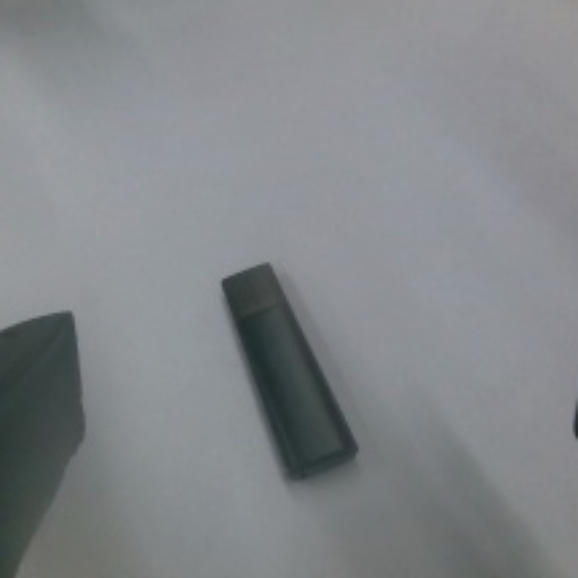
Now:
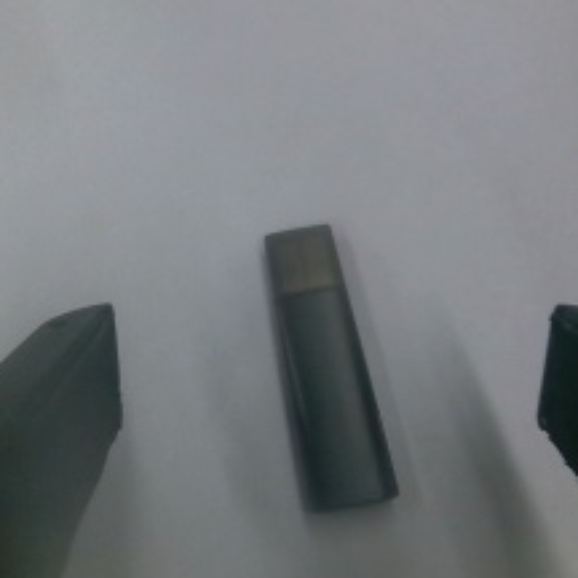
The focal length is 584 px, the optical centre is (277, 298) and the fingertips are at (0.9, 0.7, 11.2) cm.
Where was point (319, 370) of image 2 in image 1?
[276, 365]
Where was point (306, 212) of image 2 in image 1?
[252, 260]
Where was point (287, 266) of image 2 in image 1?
[241, 298]
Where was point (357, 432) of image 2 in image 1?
[313, 404]
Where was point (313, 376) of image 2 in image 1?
[271, 369]
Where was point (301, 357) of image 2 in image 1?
[260, 359]
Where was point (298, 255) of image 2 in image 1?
[247, 288]
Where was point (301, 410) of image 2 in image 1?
[267, 400]
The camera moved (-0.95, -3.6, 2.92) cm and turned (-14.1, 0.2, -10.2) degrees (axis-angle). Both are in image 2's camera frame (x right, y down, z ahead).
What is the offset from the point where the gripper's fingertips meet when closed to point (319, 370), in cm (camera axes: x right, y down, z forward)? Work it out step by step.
Match in image 1: (276, 365)
Lens distortion: small
With the camera's turn undone = (276, 365) rotated by (14.1, -0.2, 10.2) degrees = (275, 220)
Shift in y = 220 − 370 = -150 px
Pixels from centre = 220 − 298 = -78 px
Depth = (focal length × move down − pixels from centre × move ahead) ÷ shift = (584 × (-3.6) − (-78) × 2.92) ÷ (-150) = (-2102.4 − (-227.76)) ÷ (-150) = -1874.64 ÷ (-150) = 12.5 cm
Right of the camera = (x − centre x) × depth ÷ focal length = (319 − 277) × 12.5 ÷ 584 = 0.9 cm
Down from the camera = (y − centre y) × depth ÷ focal length = (370 − 298) × 12.5 ÷ 584 = 1.5 cm
Offset = (right, down, depth) − fingertips = (0.9, 1.5, 12.5) − (0.9, 0.7, 11.2) = (0.0, 0.8, 1.3) cm
Would closing now pinch that exact spot? maybe
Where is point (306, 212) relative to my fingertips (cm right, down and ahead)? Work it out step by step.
Match in image 1: (252, 260)
Lens distortion: small
With the camera's turn undone = (252, 260) rotated by (14.1, -0.2, 10.2) degrees = (269, 107)
Shift in y = 107 − 212 = -105 px
Pixels from centre = 107 − 298 = -191 px
Depth = (focal length × move down − pixels from centre × move ahead) ÷ shift = (584 × (-3.6) − (-191) × 2.92) ÷ (-105) = (-2102.4 − (-557.72)) ÷ (-105) = -1544.68 ÷ (-105) = 14.7 cm
Right of the camera = (x − centre x) × depth ÷ focal length = (306 − 277) × 14.7 ÷ 584 = 0.7 cm
Down from the camera = (y − centre y) × depth ÷ focal length = (212 − 298) × 14.7 ÷ 584 = -2.2 cm
Offset = (right, down, depth) − fingertips = (0.7, -2.2, 14.7) − (0.9, 0.7, 11.2) = (-0.2, -2.9, 3.5) cm
Would closing now pinch that exact spot? no
